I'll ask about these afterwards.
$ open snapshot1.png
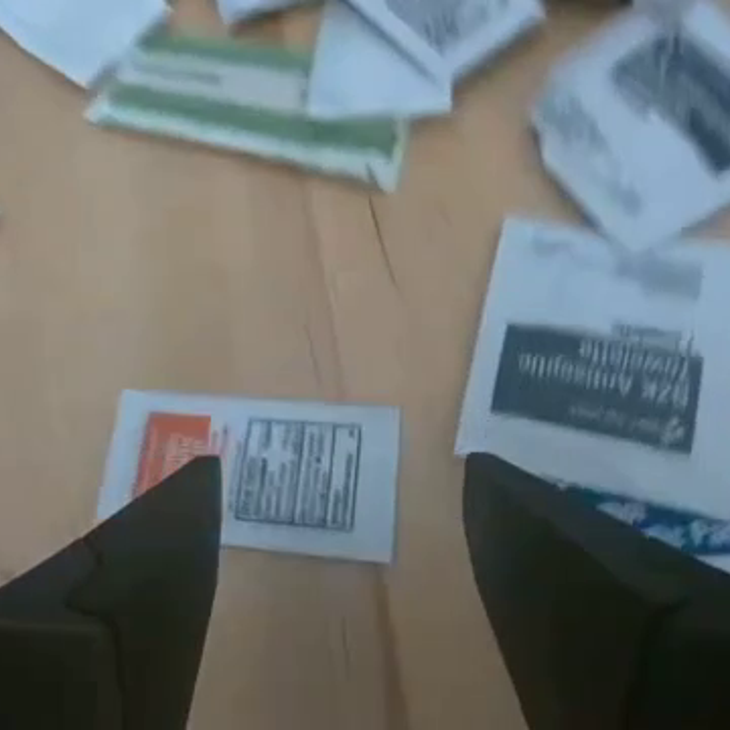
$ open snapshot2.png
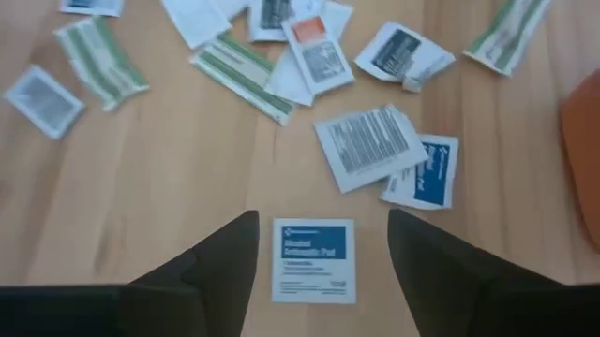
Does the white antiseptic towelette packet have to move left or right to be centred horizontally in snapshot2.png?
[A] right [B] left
B
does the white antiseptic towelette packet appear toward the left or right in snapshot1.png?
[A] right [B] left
A
